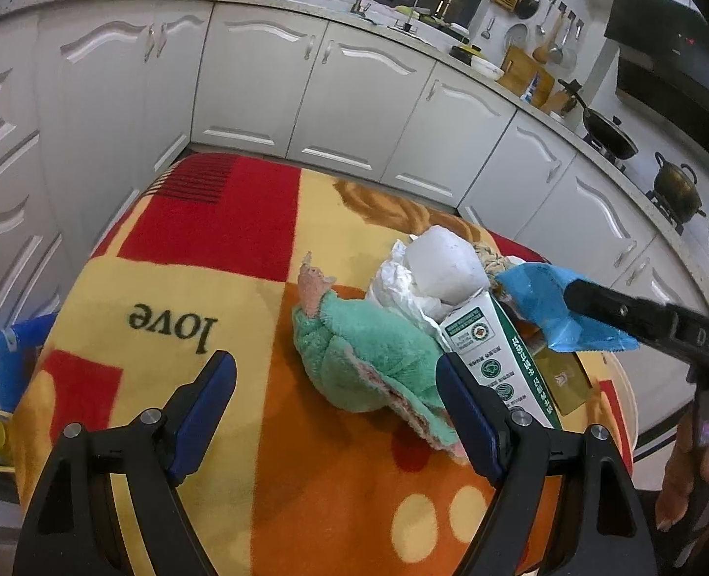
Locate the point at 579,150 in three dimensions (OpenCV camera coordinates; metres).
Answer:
(0.838, -0.491, 0.799)

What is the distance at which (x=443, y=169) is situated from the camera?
4.488ft

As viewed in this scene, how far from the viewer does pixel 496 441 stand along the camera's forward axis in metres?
0.068

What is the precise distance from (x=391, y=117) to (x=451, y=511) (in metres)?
1.332

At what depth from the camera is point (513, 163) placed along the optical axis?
1.148m

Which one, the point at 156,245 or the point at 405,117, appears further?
the point at 405,117

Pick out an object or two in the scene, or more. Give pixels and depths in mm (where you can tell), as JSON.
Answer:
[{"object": "gold packet", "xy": [561, 382]}, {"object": "patterned cloth", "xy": [222, 274], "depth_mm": 193}, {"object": "green rag", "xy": [365, 353], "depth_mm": 145}, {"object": "blue bag", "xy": [16, 353]}, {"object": "green-and-white carton", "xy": [502, 353], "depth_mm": 155}]

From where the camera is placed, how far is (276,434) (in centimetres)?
14.1

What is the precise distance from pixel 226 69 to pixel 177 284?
118.3cm

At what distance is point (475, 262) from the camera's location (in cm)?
18.7

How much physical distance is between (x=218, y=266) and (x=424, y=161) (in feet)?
4.424

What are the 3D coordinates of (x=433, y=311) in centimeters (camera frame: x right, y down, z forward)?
(4.8, 1.4, 18.0)

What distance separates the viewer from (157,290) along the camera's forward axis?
164 millimetres

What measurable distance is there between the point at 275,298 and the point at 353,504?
137 mm

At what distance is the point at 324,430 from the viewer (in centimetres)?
15.2

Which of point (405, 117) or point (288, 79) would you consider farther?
point (405, 117)

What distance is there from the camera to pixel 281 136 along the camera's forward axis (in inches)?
46.15

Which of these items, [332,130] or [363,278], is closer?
[363,278]
